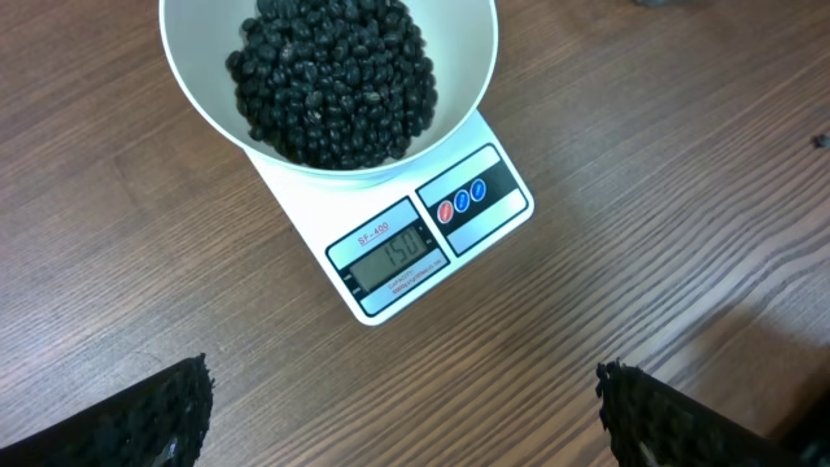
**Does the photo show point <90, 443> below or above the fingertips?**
In the photo, point <90, 443> is below the fingertips.

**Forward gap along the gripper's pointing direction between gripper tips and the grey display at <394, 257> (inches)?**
It's 7.0 inches.

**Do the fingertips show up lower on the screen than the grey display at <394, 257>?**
Yes.

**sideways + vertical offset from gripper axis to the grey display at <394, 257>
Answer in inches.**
The gripper should go 0.6 inches to the left and 2.6 inches down.

